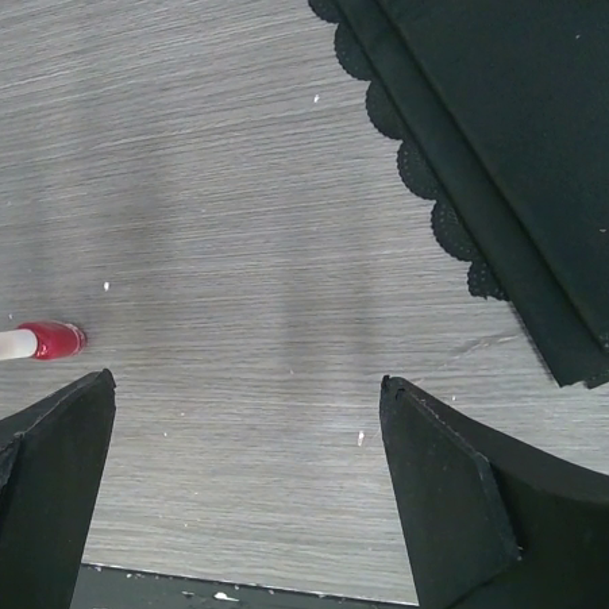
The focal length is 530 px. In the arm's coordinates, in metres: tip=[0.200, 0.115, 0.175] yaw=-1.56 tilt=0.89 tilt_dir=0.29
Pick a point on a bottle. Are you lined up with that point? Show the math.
Bottle: pixel (39, 340)
Spot straight below the gripper: (340, 348)
Offset right in the image: about -0.170 m
Offset up in the image: about 0.003 m
Image right, in the arm's axes = (cos(yaw), sin(yaw)) = (cos(-1.56), sin(-1.56)) = (0.011, -1.000)
Image up, in the arm's axes = (-sin(yaw), cos(yaw)) = (1.000, 0.011)
Move = offset right * image right + offset up * image up = -0.170 * (0.011, -1.000) + 0.003 * (1.000, 0.011) = (0.001, 0.170) m
Target = tip + move = (0.200, 0.115) + (0.001, 0.170) = (0.201, 0.285) m
Length of the move = sqrt(0.001^2 + 0.170^2) = 0.170 m
Lined up (within 0.02 m)? 0.170 >= 0.02, so no
